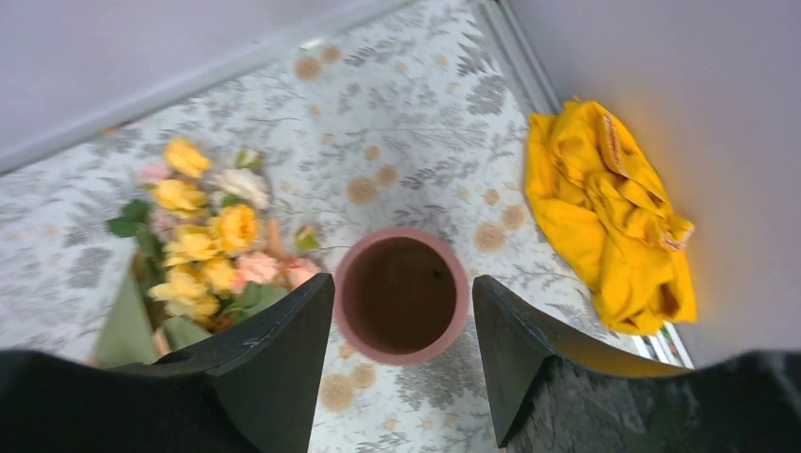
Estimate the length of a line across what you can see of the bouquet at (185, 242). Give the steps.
Real size ≈ 19.1 cm
Edges: (134, 270), (270, 197)
Size in pixels = √((270 − 134)² + (270 − 197)²) = 154 px
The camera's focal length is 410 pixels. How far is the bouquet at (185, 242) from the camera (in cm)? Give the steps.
Depth = focal length × real size / size in pixels = 410 × 19.1 / 154 = 50.9 cm
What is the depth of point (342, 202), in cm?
55.6
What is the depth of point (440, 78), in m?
0.574
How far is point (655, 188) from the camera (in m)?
0.447
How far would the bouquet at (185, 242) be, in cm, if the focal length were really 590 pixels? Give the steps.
Depth = focal length × real size / size in pixels = 590 × 19.1 / 154 = 73.2 cm
